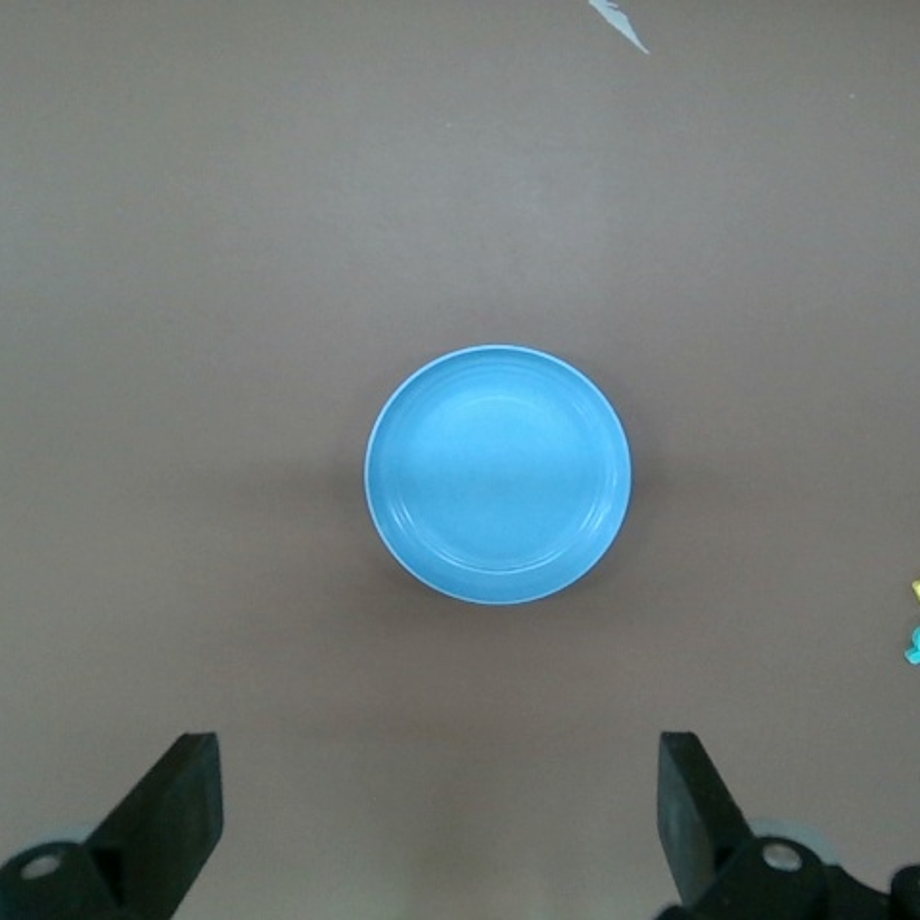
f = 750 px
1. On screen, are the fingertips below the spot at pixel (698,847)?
No.
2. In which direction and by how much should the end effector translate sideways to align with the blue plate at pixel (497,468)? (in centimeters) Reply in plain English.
1.6 cm to the right or so.
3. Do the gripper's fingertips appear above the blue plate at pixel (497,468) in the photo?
No.
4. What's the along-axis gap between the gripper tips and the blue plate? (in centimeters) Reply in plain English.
The blue plate: 41.0 cm.
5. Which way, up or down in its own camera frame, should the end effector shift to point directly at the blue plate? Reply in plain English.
That's a move up.
